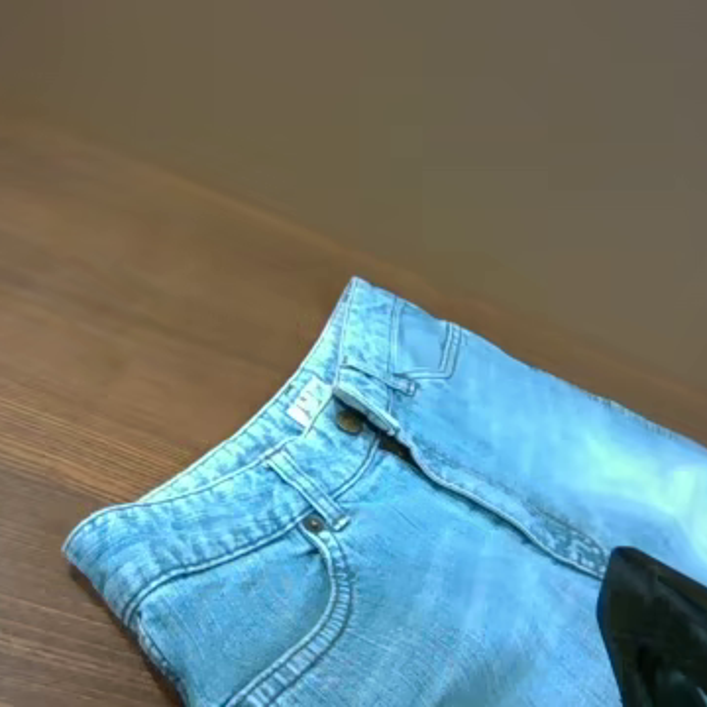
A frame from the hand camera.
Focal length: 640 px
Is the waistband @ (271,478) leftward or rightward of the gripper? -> Left.
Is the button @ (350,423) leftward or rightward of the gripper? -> Right.
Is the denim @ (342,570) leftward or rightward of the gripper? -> Right.
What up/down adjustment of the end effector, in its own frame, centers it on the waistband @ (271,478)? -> 12 centimeters down.
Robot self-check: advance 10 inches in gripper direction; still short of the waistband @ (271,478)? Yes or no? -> No.
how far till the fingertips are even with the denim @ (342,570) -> 15 centimeters.
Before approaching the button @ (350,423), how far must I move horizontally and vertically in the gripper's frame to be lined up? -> 3 centimeters right / 12 centimeters down.
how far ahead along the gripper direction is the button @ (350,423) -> 24 centimeters.
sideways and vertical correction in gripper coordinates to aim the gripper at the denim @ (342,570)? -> 2 centimeters right / 14 centimeters down.
